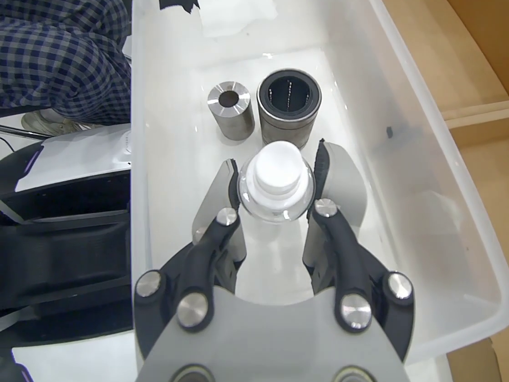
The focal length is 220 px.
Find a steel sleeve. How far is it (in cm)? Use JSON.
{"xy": [229, 110], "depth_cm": 19.2}
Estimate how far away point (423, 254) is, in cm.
16.4
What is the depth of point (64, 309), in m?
0.414
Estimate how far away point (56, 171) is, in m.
0.449
